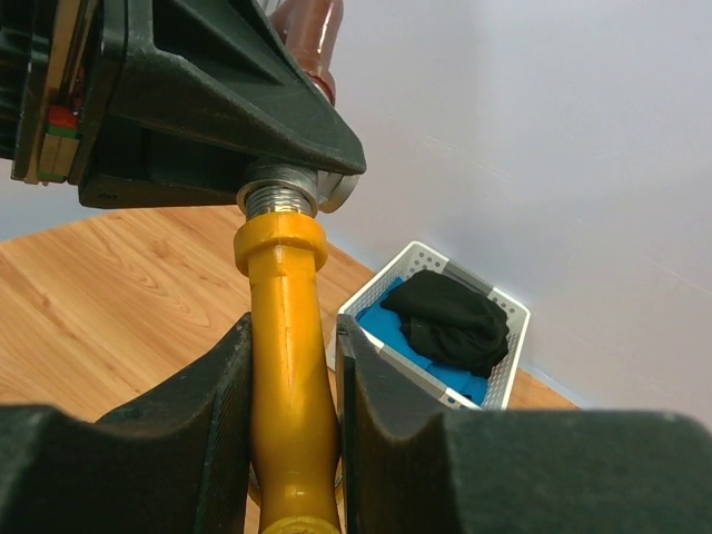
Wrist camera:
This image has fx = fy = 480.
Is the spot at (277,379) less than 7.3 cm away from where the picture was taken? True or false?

false

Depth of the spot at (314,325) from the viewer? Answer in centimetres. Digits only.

12.5

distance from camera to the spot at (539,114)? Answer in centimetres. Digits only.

66.0

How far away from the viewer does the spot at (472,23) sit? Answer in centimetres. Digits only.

65.7

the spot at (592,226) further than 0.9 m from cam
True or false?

false

